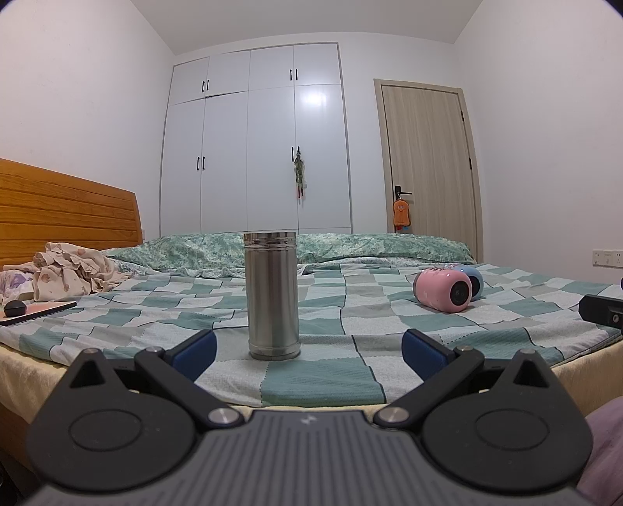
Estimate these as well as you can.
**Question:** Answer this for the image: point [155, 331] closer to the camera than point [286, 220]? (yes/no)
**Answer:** yes

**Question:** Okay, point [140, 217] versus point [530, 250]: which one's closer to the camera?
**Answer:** point [530, 250]

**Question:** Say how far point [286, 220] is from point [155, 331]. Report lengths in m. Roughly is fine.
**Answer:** about 2.1 meters

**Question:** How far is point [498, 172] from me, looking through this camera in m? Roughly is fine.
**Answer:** about 2.0 meters

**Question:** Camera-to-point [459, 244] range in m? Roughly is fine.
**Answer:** about 1.3 meters

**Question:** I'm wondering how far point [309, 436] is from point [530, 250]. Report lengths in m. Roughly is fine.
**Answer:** about 2.3 meters

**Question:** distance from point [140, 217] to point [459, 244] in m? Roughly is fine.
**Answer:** about 2.4 meters

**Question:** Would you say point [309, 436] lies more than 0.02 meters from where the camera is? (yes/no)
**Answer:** yes

